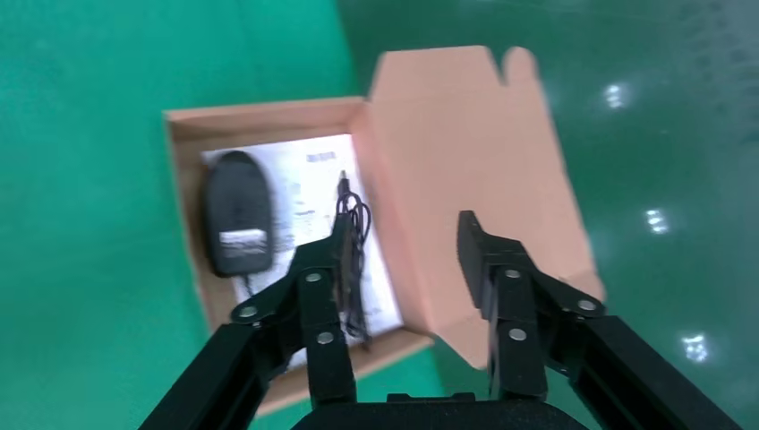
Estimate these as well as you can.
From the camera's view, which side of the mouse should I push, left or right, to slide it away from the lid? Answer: right
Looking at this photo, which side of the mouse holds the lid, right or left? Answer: right
